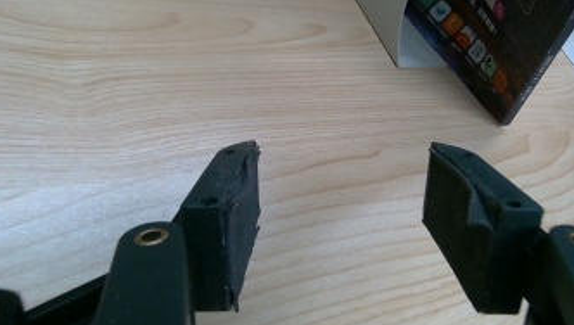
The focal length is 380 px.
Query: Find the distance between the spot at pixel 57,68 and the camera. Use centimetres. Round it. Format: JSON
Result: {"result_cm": 16}
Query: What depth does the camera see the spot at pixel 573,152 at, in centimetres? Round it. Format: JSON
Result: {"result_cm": 27}
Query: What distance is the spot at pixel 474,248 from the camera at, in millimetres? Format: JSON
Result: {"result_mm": 76}
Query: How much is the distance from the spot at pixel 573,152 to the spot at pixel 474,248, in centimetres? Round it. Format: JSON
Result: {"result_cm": 26}
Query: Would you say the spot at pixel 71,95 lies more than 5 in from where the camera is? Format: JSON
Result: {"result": true}
